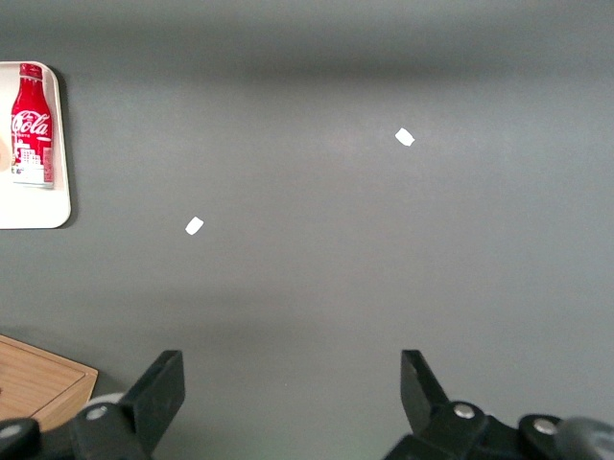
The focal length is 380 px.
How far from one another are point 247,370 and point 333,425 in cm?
17.6

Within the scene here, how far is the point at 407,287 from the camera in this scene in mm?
614

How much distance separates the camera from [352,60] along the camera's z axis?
56.6cm

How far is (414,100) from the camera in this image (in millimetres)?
573

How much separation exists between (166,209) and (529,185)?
56.4 cm

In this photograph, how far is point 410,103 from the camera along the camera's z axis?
573 millimetres

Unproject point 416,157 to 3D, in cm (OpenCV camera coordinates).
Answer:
(15.9, -10.7, 58.4)

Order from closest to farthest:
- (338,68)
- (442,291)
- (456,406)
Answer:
(456,406) → (338,68) → (442,291)

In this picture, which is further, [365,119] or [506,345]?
[506,345]

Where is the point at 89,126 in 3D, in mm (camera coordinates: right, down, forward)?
(-336, -153, 578)

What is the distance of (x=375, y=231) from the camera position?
59.9cm

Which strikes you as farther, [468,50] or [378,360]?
[378,360]

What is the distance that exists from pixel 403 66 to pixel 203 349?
0.542m

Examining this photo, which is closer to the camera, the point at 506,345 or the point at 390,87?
the point at 390,87

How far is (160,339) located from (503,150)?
2.028 ft

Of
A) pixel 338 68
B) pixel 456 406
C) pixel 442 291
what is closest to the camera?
pixel 456 406

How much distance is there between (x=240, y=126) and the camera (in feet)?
1.894

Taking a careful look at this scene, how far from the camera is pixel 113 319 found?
2.029 feet

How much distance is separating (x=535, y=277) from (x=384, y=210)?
26.9 cm

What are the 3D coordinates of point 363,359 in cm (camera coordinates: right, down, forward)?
(8.3, 22.0, 63.1)

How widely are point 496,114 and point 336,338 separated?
43.0 cm

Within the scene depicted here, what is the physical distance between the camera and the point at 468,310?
24.43 inches

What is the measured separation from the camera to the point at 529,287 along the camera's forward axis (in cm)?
61.7
